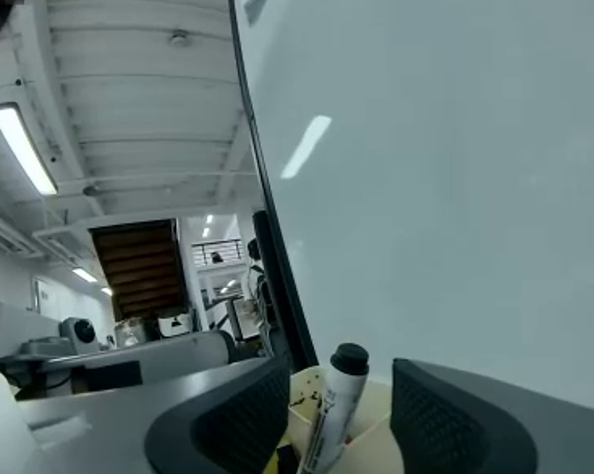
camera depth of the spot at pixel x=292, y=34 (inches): 7.2
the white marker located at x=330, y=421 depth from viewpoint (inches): 3.3
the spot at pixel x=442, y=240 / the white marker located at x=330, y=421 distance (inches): 3.6
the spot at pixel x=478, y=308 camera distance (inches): 3.1
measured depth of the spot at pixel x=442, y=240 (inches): 3.7
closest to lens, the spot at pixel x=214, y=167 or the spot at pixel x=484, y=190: spot at pixel x=484, y=190
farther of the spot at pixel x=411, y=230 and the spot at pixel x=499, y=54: spot at pixel x=411, y=230
